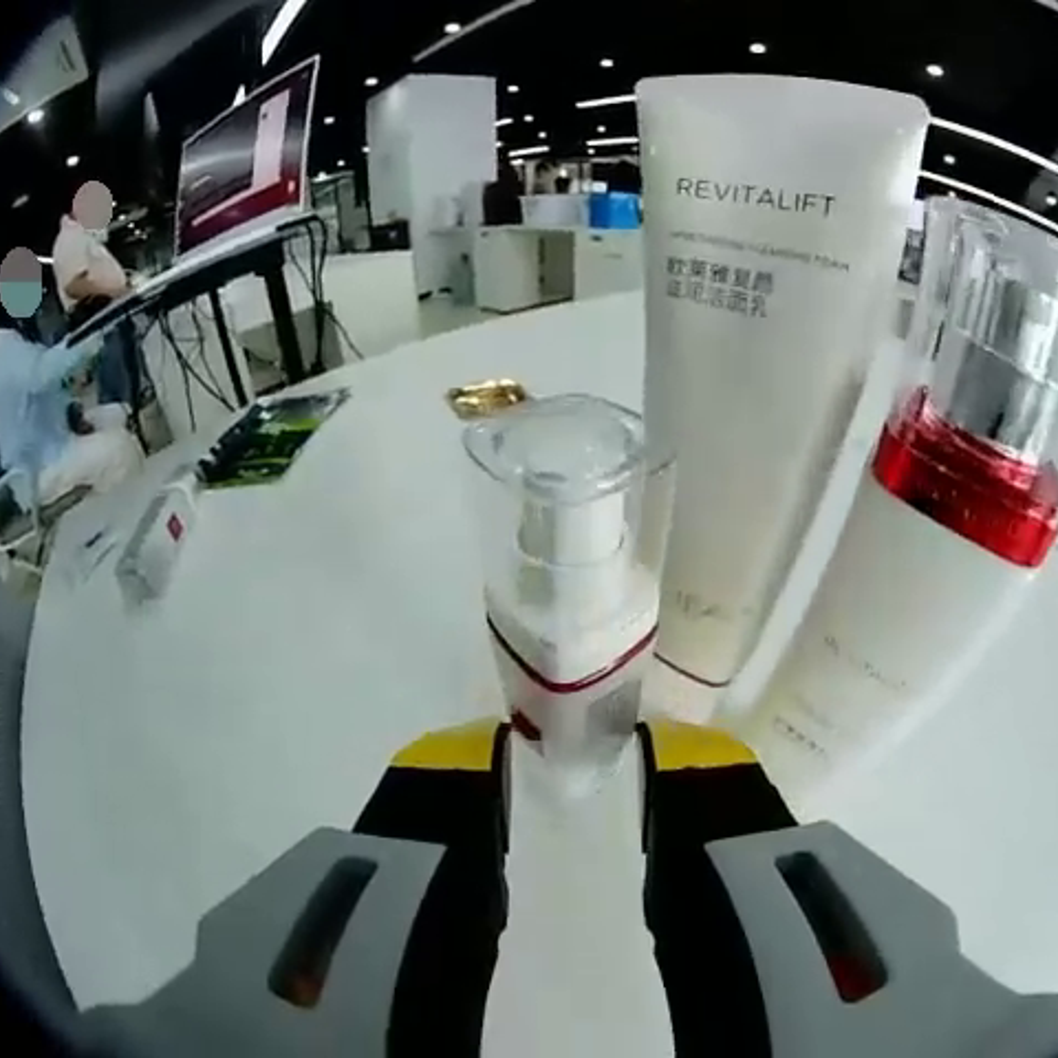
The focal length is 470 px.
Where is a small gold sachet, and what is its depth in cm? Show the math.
Position in the image: (488, 397)
Endpoints: (449, 407), (522, 389)
Span in the image = sqrt((522 - 449)^2 + (407 - 389)^2) = 75 px
True span: about 6.4 cm
Distance = focal length * true span / span in the image = 470 * 6.4 / 75 = 40.1 cm
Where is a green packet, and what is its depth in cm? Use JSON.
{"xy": [270, 435], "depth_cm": 34.0}
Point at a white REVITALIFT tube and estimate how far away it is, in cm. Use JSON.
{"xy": [765, 331], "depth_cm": 7.7}
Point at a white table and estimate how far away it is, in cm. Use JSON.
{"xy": [285, 684], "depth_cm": 16.3}
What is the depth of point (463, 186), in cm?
346.2
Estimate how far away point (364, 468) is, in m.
0.29
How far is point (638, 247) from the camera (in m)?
2.36
